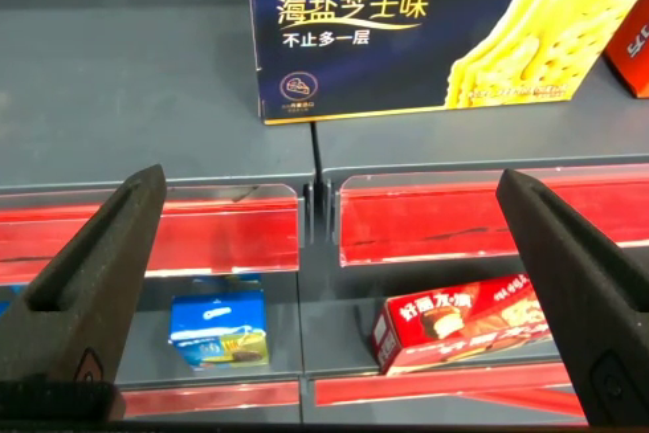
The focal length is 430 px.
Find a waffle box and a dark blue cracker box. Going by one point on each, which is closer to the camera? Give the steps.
Waffle box: at (395, 35), depth ≈ 17.6 cm
Dark blue cracker box: at (219, 334), depth ≈ 43.2 cm
Compare the depths: 17.6 < 43.2
Answer: waffle box
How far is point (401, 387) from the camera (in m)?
0.497
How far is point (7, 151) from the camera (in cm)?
20.3
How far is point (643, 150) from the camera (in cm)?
19.8
